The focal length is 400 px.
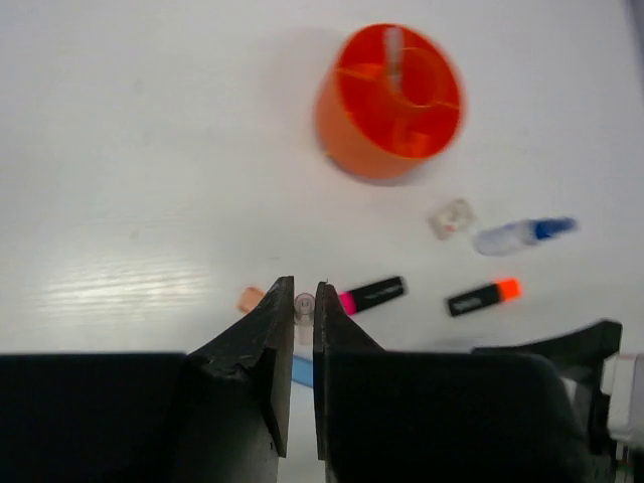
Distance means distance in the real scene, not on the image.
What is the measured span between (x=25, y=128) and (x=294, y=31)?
307 mm

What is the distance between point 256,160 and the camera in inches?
17.21

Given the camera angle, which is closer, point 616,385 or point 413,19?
point 616,385

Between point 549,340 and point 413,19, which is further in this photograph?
point 413,19

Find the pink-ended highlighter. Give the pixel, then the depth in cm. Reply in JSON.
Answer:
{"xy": [372, 294], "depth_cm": 44.1}

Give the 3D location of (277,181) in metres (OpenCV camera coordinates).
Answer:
(-0.050, -0.071, 0.441)

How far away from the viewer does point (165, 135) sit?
410 millimetres

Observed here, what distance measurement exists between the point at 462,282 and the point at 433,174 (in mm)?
142

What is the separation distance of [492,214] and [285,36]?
349 mm

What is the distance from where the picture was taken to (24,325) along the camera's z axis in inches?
13.66

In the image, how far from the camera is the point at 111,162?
0.39 metres

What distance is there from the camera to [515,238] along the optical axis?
1.469 ft

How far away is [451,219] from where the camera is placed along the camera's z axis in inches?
19.13

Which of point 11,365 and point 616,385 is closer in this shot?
point 11,365

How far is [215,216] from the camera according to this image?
41.4 cm

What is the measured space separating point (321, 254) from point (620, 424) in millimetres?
307

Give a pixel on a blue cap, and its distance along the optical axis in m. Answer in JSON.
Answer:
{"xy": [550, 228], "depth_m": 0.410}

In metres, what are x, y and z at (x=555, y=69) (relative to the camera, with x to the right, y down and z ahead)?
(0.366, -0.274, 0.611)

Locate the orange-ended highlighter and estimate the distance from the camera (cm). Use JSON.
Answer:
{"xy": [483, 296], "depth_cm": 48.7}

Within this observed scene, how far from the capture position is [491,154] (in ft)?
1.78

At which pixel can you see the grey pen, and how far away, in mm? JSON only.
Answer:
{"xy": [392, 55], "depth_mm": 353}
